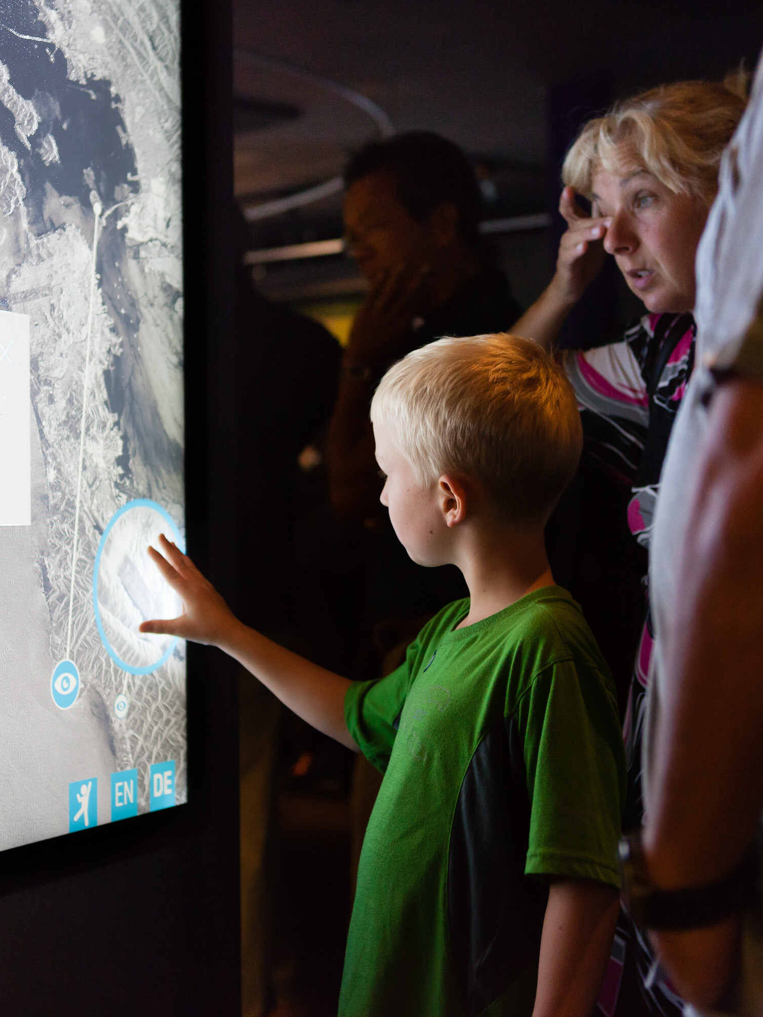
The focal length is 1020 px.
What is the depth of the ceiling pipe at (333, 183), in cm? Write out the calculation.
Edges: (253, 51), (253, 221)
Physical size ~ 28.9 cm
Apparent size = 221 - 51 = 170 px
Depth = focal length * physical size / apparent size = 1020 * 28.9 / 170 = 173.4 cm
